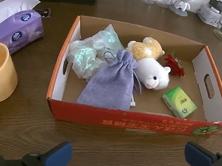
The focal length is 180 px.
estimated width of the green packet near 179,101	66 mm
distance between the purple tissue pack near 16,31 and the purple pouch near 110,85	248 mm
